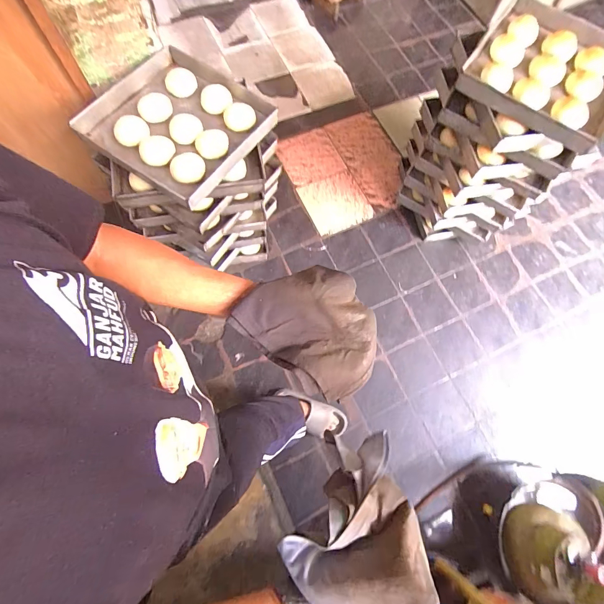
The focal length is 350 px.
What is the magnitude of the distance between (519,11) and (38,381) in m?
1.697

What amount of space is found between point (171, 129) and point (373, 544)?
121.9cm

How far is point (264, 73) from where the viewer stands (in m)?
2.043

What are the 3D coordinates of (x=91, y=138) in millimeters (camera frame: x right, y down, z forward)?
(-655, -508, 1079)

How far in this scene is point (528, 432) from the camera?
145.0cm

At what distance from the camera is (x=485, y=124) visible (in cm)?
114.5

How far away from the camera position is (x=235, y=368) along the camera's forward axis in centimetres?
143.5

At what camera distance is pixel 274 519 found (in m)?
1.243

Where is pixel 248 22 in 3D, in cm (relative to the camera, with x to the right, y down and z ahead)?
(-33.3, -175.3, 216.9)

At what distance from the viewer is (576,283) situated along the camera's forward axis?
5.389 ft

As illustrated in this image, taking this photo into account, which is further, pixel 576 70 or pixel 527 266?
pixel 527 266

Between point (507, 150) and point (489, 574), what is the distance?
4.551ft

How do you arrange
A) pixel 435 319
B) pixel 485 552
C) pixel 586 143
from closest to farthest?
1. pixel 586 143
2. pixel 485 552
3. pixel 435 319

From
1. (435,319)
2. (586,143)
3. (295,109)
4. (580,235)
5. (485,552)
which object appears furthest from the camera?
(295,109)

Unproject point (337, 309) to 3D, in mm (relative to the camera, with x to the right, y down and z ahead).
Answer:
(52, 10, 505)

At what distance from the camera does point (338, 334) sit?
51.9cm

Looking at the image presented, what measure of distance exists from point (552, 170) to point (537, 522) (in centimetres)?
115.7

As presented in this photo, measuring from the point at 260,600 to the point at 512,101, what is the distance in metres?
1.348

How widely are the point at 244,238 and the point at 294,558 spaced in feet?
3.922

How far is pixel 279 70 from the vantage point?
2040 mm

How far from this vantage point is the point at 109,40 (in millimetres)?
1088

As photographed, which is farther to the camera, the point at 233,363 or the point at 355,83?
the point at 355,83

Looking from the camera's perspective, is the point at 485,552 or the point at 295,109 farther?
the point at 295,109
